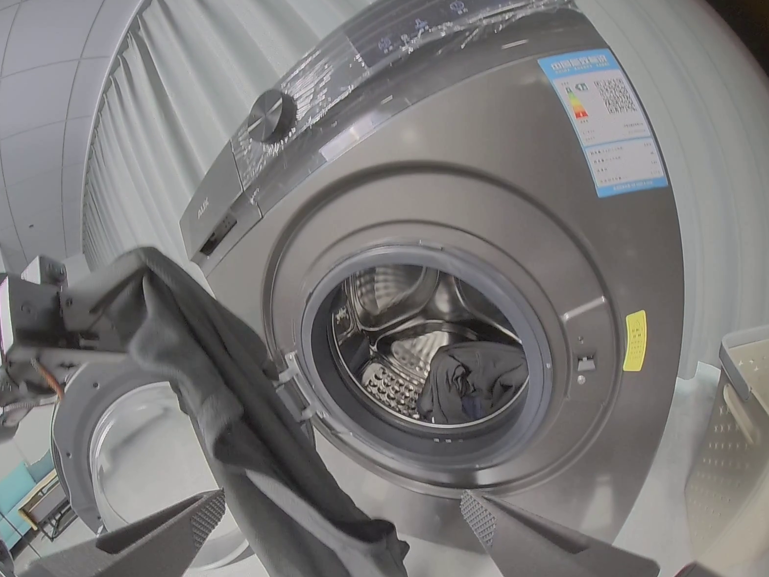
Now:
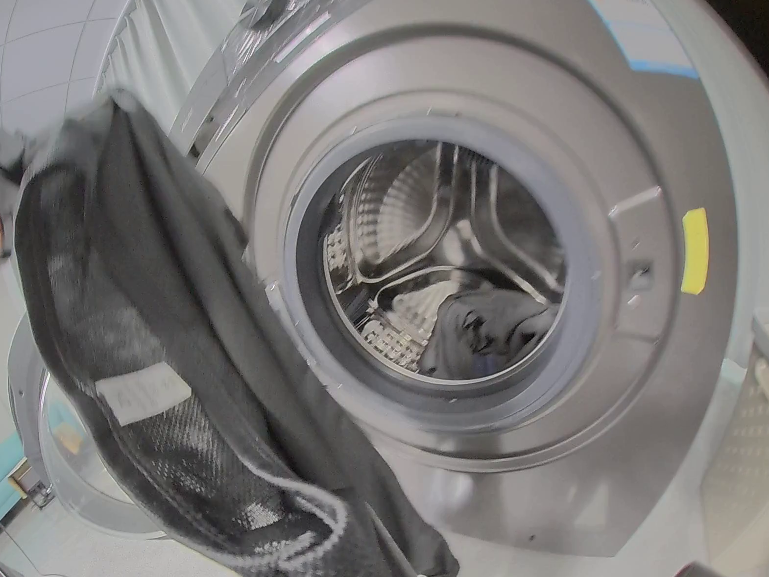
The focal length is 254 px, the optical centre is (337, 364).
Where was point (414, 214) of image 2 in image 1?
[406, 278]
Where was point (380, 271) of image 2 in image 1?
[379, 321]
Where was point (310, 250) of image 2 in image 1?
[322, 329]
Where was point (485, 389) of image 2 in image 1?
[472, 432]
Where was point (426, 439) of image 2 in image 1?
[426, 474]
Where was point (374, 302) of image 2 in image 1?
[374, 348]
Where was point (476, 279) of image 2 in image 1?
[463, 329]
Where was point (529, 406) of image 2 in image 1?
[504, 451]
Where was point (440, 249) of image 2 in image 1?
[431, 304]
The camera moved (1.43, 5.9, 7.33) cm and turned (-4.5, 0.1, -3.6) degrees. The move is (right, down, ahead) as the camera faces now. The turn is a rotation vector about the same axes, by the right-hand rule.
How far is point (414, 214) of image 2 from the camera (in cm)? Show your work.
Match in image 1: (406, 278)
Lens distortion: too large to triangulate
Depth by eye ≈ 43.1 cm
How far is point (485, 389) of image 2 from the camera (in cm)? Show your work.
Match in image 1: (472, 432)
Lens distortion: too large to triangulate
Depth by eye ≈ 29.2 cm
